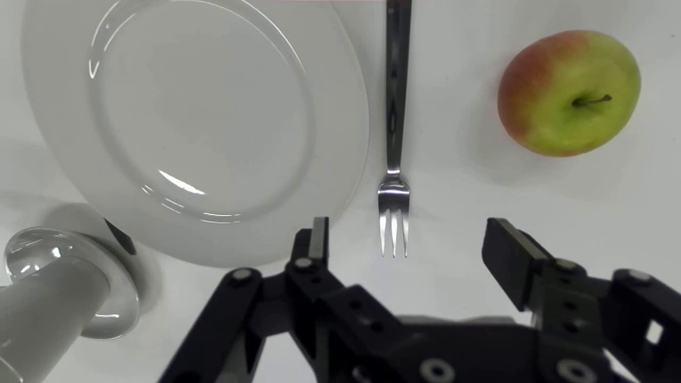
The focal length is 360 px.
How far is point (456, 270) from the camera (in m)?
0.318
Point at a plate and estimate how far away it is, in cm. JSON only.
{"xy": [207, 107], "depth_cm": 27.9}
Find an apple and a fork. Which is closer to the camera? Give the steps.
Apple: pixel (569, 96), depth ≈ 18.7 cm
Fork: pixel (393, 193), depth ≈ 29.0 cm
Comparison: 18.7 < 29.0
Answer: apple
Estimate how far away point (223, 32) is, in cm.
25.3
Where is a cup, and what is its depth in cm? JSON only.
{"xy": [54, 303], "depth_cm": 32.2}
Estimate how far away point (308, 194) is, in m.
0.292
